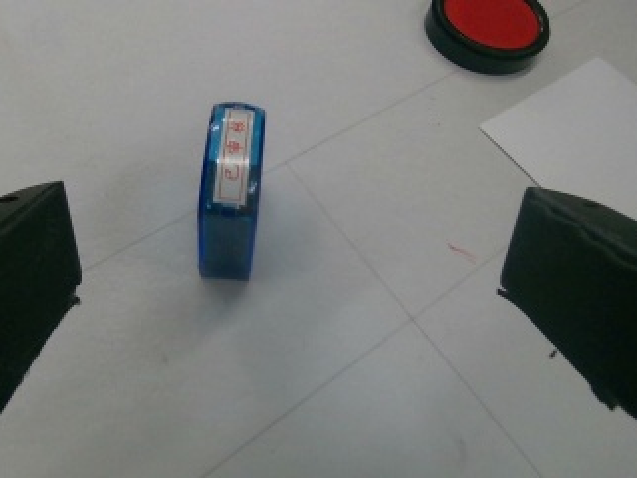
Seen from the camera, does the paper at pixel (590,134) have to move closer or farther to get over to the blue box at pixel (229,190)?
closer
Estimate the width of the blue box at pixel (229,190): is it above 0.03 meters? Return a boolean.
False
For the paper at pixel (590,134), the stationary target, which direction must the blue box at pixel (229,190) be moved horizontally in the image?
right
